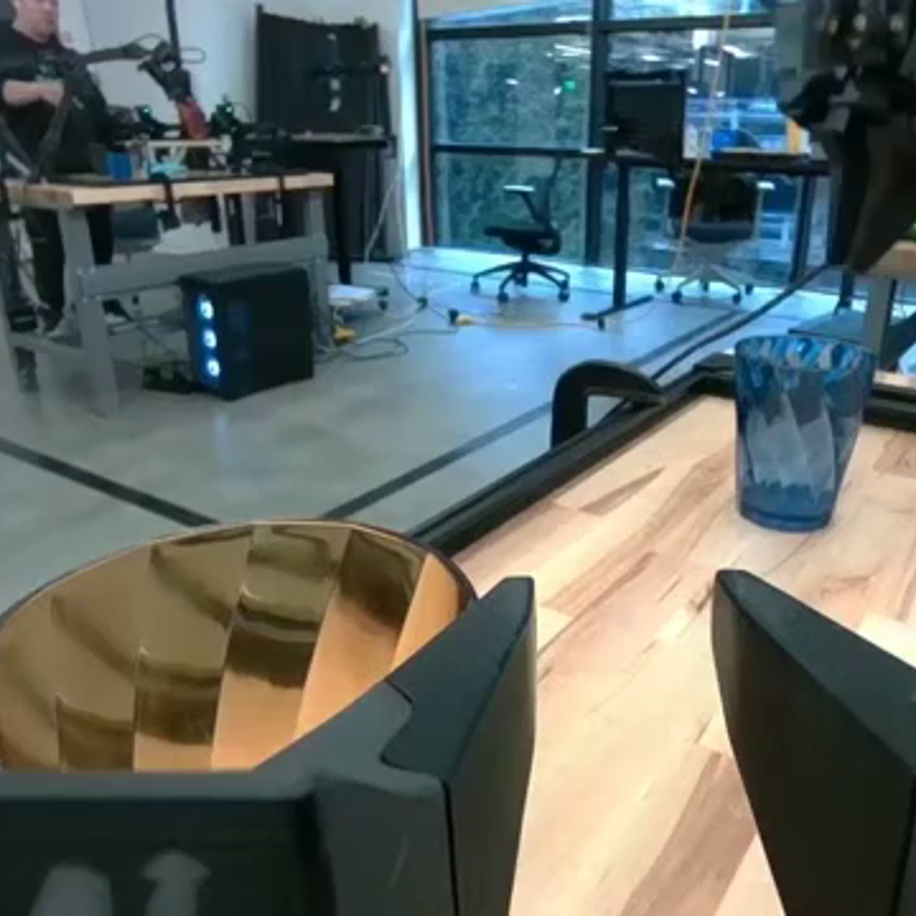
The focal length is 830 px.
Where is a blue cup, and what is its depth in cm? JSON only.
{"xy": [805, 377], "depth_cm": 49.7}
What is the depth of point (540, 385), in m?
3.637
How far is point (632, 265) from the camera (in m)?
5.320
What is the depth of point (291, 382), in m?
3.586
